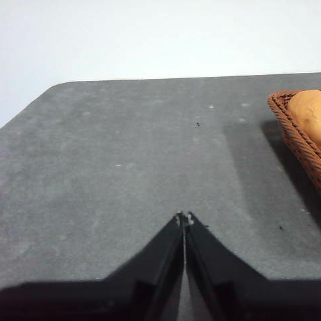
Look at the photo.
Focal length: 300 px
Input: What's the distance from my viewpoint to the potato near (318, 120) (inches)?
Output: It's 13.8 inches away.
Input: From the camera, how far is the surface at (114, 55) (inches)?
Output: The depth is 28.4 inches.
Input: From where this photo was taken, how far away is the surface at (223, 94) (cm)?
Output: The camera is 62.6 centimeters from the surface at (223, 94).
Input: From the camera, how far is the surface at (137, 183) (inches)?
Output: It's about 14.6 inches away.
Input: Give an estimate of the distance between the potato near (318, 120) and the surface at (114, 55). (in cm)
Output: roughly 51.3 centimeters
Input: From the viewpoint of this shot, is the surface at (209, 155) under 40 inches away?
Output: yes
